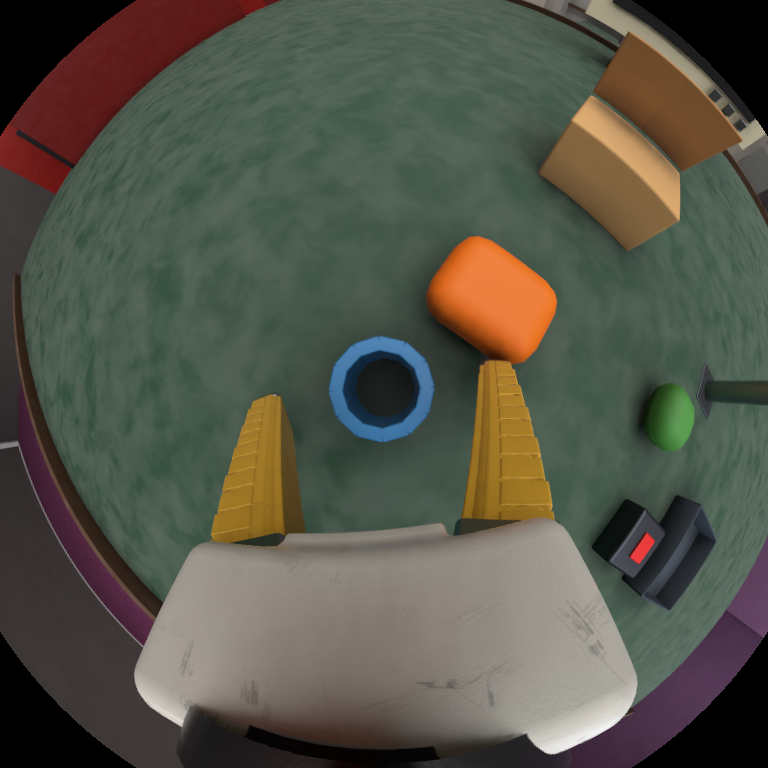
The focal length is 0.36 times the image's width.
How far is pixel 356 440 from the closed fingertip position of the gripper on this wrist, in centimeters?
4.4

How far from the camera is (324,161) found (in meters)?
0.193

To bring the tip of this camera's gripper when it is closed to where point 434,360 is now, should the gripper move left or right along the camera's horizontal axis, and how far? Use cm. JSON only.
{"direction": "right", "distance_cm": 3.7}

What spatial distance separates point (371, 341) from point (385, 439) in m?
0.053

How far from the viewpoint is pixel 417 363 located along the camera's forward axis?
14.5 centimetres

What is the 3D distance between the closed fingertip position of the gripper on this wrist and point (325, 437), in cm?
5.7

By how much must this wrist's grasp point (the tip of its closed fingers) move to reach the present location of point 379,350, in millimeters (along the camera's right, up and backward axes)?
(-1, 26, 22)

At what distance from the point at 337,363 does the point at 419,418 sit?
0.174ft

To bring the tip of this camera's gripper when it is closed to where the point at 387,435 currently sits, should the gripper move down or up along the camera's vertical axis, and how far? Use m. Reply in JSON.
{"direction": "down", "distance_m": 0.020}

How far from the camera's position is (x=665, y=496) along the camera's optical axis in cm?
17.4

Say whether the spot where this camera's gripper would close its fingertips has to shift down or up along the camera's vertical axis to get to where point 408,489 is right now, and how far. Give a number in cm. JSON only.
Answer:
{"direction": "down", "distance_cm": 6.9}

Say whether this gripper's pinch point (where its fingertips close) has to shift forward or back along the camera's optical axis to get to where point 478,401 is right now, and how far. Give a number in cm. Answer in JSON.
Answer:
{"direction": "back", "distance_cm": 5.3}

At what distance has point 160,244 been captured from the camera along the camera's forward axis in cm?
20.4

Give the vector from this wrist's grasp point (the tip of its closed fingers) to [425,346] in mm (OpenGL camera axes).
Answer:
(31, 34, -21)

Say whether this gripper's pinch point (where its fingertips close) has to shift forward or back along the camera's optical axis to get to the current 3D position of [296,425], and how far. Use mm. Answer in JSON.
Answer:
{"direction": "forward", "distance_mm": 27}

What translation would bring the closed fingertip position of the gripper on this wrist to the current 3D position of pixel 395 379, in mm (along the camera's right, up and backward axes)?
(10, 11, -22)

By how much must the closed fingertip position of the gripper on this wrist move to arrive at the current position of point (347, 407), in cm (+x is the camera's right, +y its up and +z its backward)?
(-1.8, -0.5, 2.1)

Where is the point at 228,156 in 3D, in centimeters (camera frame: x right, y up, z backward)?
(-17.5, 25.7, -20.0)

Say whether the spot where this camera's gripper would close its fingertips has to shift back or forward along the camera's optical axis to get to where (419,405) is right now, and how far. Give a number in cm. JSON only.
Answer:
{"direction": "back", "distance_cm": 2.3}

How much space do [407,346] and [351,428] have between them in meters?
0.053
